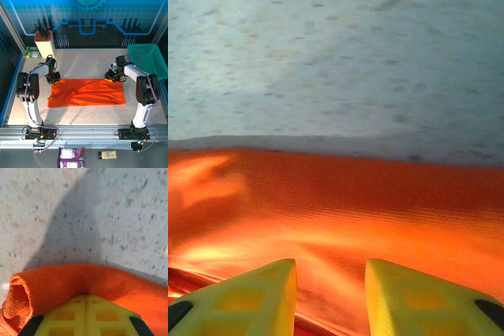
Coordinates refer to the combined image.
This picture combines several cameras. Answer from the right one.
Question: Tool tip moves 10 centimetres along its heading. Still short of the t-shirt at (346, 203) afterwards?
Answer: no

